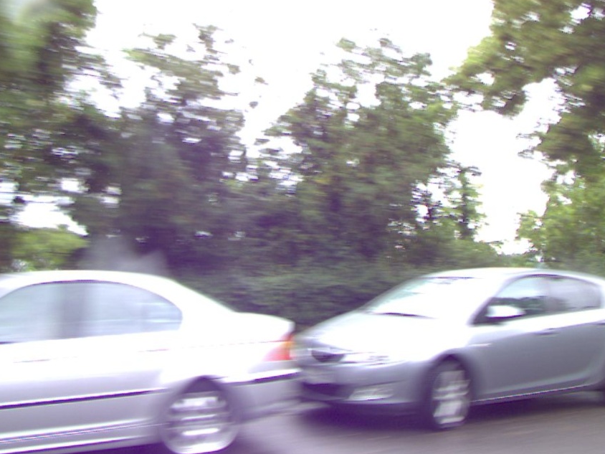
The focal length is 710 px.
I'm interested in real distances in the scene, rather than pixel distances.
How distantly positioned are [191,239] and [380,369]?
21.8 feet

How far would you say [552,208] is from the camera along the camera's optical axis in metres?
20.3

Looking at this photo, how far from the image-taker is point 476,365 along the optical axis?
6869mm

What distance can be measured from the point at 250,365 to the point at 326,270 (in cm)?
853

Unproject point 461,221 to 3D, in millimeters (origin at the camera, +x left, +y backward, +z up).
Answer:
(-5939, -27211, 198)

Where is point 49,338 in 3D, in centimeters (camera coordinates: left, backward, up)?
(176, -474, -74)

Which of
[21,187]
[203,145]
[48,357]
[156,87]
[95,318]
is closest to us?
[48,357]

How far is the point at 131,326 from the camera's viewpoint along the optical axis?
19.7 ft

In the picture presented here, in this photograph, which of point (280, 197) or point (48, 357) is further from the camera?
point (280, 197)

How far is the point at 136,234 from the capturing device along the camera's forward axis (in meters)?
12.1

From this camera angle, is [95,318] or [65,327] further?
[95,318]

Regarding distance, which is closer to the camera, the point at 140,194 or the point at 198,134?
the point at 140,194

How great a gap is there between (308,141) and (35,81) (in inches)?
289

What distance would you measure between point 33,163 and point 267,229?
266 inches

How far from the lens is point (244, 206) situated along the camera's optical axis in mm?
15072

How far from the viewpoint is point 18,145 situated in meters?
10.9

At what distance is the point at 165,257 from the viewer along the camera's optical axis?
13.4m

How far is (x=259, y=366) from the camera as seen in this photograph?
18.5 feet

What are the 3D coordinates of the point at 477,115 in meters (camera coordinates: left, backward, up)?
(-4.47, -18.73, 2.76)

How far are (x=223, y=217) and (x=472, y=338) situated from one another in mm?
6757

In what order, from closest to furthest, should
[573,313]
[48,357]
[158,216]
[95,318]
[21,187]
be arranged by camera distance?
[48,357] < [95,318] < [573,313] < [21,187] < [158,216]

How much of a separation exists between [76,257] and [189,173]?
2592 millimetres

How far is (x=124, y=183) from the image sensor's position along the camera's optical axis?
12036mm
